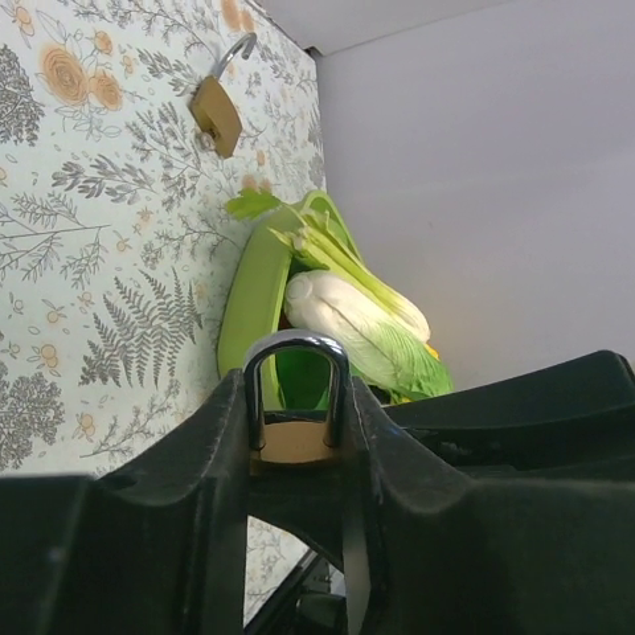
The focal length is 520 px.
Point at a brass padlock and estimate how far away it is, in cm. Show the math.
Location: (290, 442)
Opposite edges: (293, 329), (303, 465)
Apparent span = sqrt((303 - 293)^2 + (465 - 329)^2) = 136 px
Physical span ≈ 3.8 cm
Depth = focal length * physical span / apparent span = 520 * 3.8 / 136 = 14.5 cm
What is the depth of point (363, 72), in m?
0.825
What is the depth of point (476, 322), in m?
0.797
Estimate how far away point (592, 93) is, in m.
0.704
